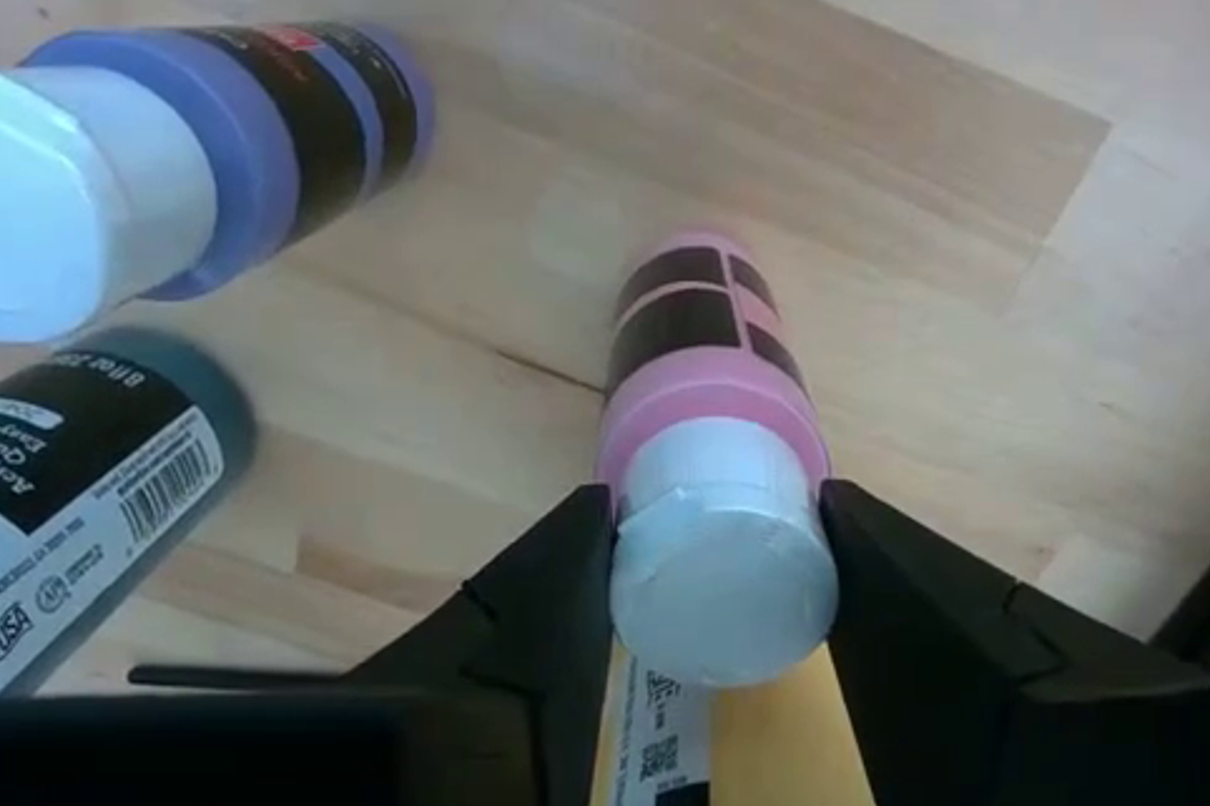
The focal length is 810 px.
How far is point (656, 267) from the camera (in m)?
0.162
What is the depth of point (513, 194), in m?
0.174
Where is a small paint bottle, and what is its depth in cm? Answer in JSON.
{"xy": [711, 463], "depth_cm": 9.6}
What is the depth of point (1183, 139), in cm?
16.2
